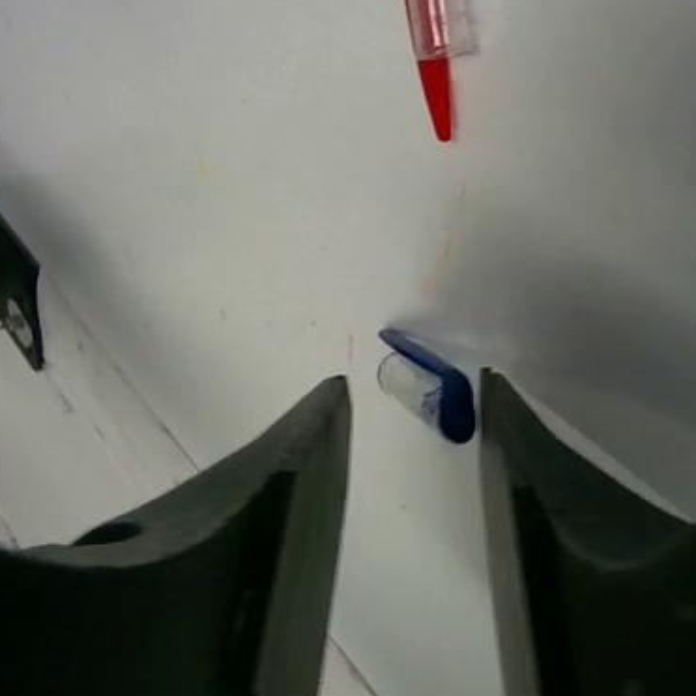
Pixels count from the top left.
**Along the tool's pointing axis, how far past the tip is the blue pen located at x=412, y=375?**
1.8 cm.

